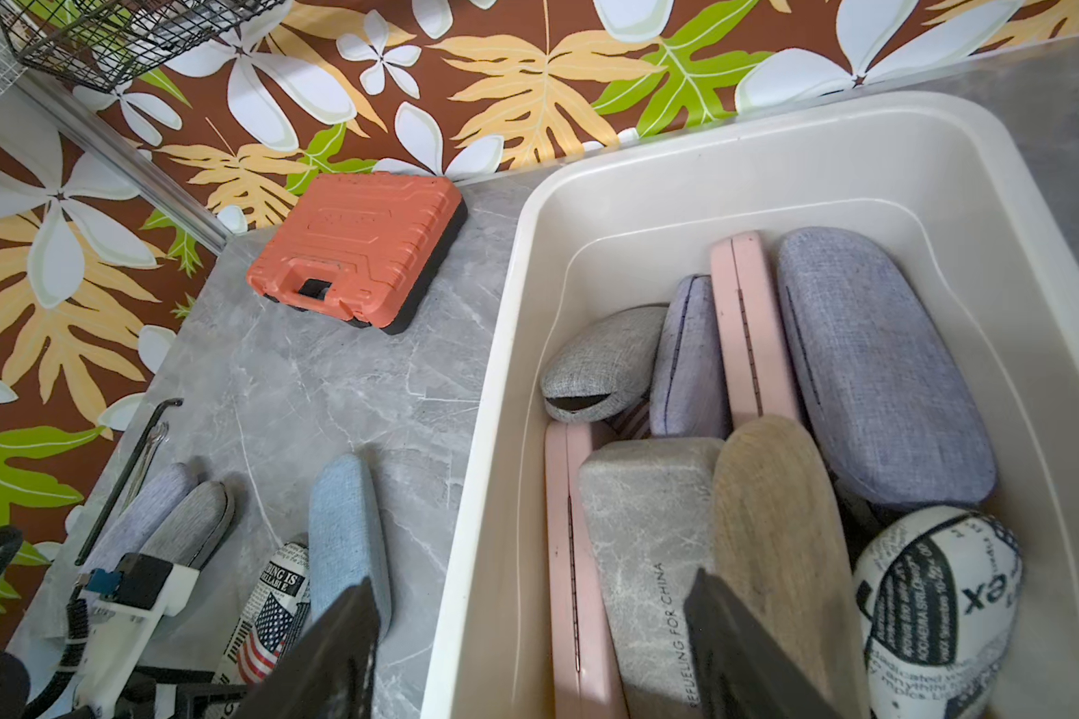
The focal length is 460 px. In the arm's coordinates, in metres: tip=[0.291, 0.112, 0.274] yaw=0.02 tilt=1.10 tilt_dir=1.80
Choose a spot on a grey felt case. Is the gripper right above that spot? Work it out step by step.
Grey felt case: at (887, 398)
Spot straight below the gripper: (645, 653)
Error right in the image ≈ 0.122 m
Error up in the image ≈ 0.085 m
Image right, in the arm's axes = (cos(yaw), sin(yaw)) = (cos(0.02), sin(0.02)) = (1.000, 0.020)
Image up, in the arm's axes = (-sin(yaw), cos(yaw)) = (-0.020, 1.000)
Move = error right · image right + error up · image up = 0.122 · (1.000, 0.020) + 0.085 · (-0.020, 1.000) = (0.120, 0.087) m
New position = tip + move = (0.291, 0.112) + (0.120, 0.087) = (0.411, 0.199) m
Distance to move = √(0.120² + 0.087²) = 0.148 m
Lined up (within 0.02 m)? 0.148 ≥ 0.02, so no
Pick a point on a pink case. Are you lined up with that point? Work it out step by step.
Pink case: at (755, 358)
Spot straight below the gripper: (645, 653)
Error right in the image ≈ 0.079 m
Error up in the image ≈ 0.121 m
Image right, in the arm's axes = (cos(yaw), sin(yaw)) = (cos(0.02), sin(0.02)) = (1.000, 0.020)
Image up, in the arm's axes = (-sin(yaw), cos(yaw)) = (-0.020, 1.000)
Move = error right · image right + error up · image up = 0.079 · (1.000, 0.020) + 0.121 · (-0.020, 1.000) = (0.077, 0.123) m
New position = tip + move = (0.291, 0.112) + (0.077, 0.123) = (0.368, 0.235) m
Distance to move = √(0.077² + 0.123²) = 0.145 m
Lined up (within 0.02 m)? 0.145 ≥ 0.02, so no
